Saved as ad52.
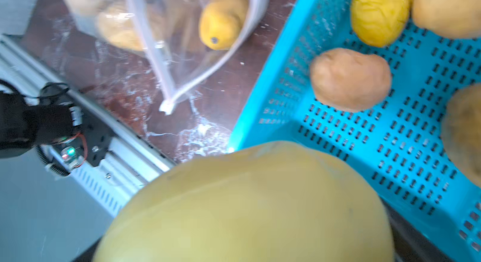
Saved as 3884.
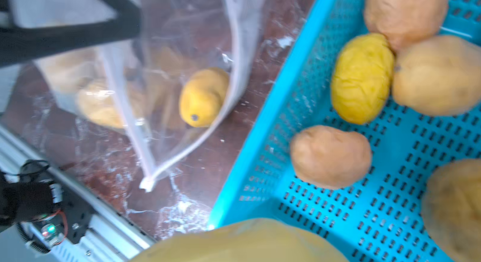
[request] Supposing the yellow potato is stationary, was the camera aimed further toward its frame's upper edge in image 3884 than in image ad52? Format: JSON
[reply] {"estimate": "yes"}
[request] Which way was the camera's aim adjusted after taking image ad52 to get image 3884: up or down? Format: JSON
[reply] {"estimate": "up"}
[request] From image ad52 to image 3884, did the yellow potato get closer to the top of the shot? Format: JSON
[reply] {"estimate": "no"}
